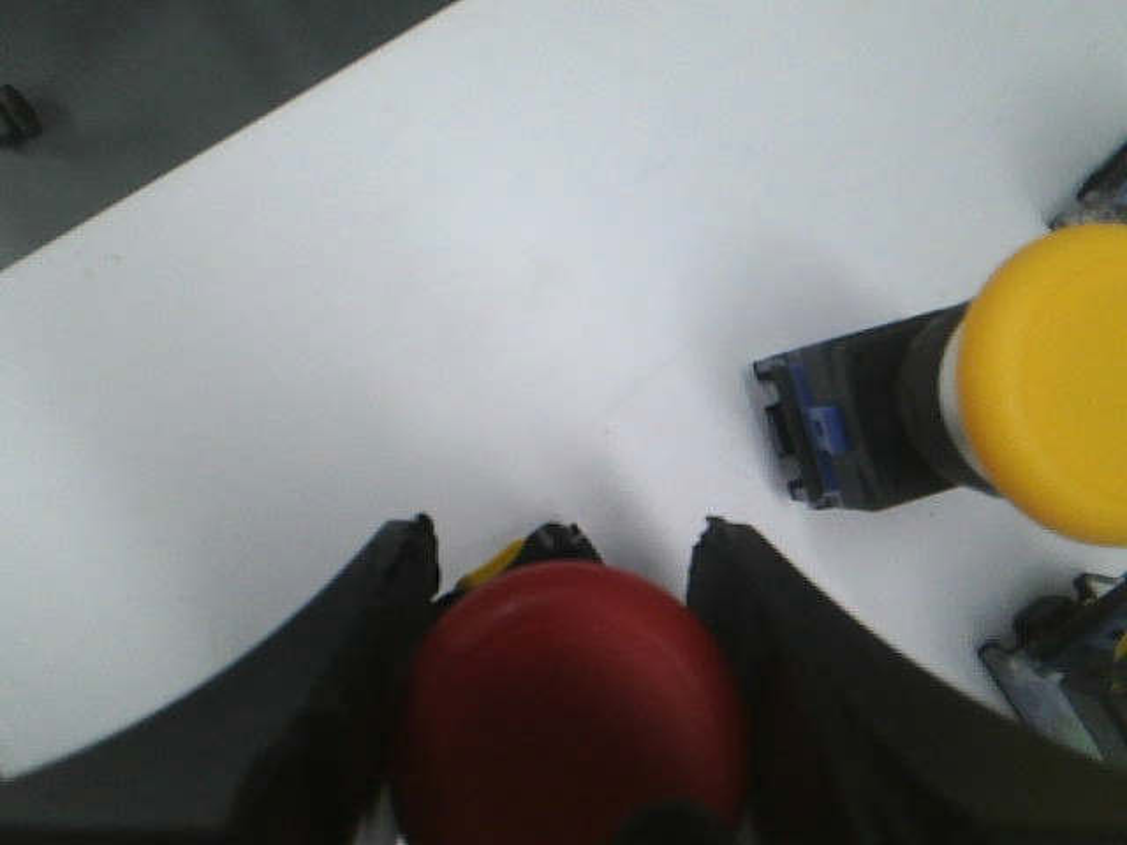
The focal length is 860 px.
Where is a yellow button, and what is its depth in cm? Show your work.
Pixel: (1043, 347)
Edge pixels: (1041, 238), (1041, 521)
Size in pixels = 521 - 238 = 283 px
Actual size ≈ 3.3 cm
Depth = focal length · actual size / size in pixels = 860 · 3.3 / 283 = 10.0 cm
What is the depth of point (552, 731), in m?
0.095
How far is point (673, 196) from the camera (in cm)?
17.5
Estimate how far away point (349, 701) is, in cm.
8.6
